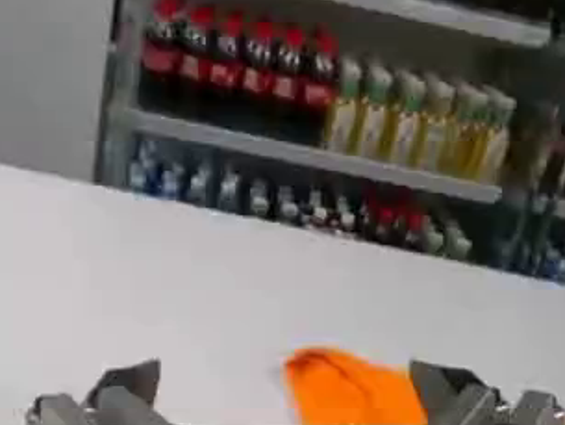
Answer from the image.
(1) Can you tell me which is farther away, the surface at x=538, y=346 or the surface at x=299, y=15?
Solution: The surface at x=299, y=15.
(2) camera to the surface at x=380, y=336 longer than camera to the surface at x=428, y=171?
Solution: No.
(3) Would you say the surface at x=460, y=91 sits under 1.2 m away from the camera?
Solution: No.
(4) From where this photo was taken, how far away is the surface at x=243, y=110? A rough figure will do.
Solution: 1.4 m.
(5) The surface at x=252, y=418 from the surface at x=243, y=110, distance? A rough figure will do.
Solution: 1.1 m.
(6) Tell me how far into the scene the surface at x=252, y=418 sits, measured from the camera. A rough figure will do.
Solution: 0.4 m.
(7) Please compute the straight-line distance between the surface at x=380, y=336 and the surface at x=299, y=15. A rough figure will do.
Solution: 1.3 m.
